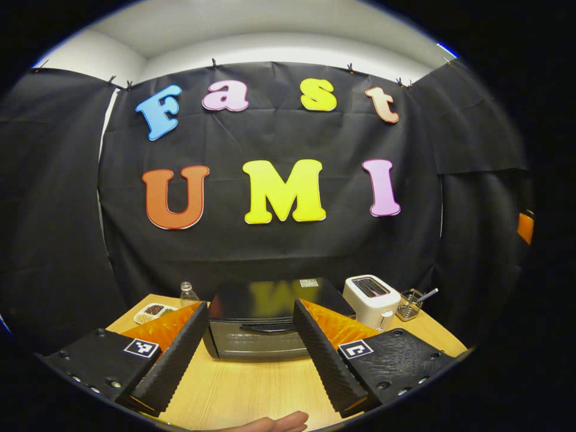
The image puts the closed electric oven @ (264, 321) at a depth of 12.6 inches.
In camera coordinates, point (254, 273) has a depth of 30.5 inches.
The Euclidean distance from point (213, 188) to point (211, 275) measures 16.7 inches.
From point (297, 81) to the closed electric oven @ (264, 321) it is 43.4 inches.
The estimated depth of point (211, 275) from the camera is 29.1 inches.
